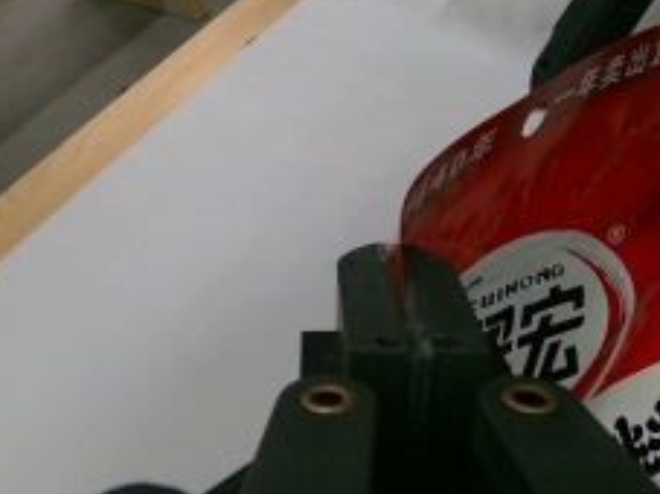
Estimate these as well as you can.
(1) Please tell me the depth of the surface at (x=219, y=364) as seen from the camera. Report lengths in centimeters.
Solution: 33.8
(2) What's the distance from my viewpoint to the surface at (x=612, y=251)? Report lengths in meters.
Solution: 0.163
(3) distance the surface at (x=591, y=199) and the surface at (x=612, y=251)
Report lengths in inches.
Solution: 0.8
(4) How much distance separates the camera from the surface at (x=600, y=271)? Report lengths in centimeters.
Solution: 16.4
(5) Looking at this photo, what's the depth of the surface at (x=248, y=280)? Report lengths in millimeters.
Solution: 371
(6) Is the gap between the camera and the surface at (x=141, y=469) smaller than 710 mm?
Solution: Yes
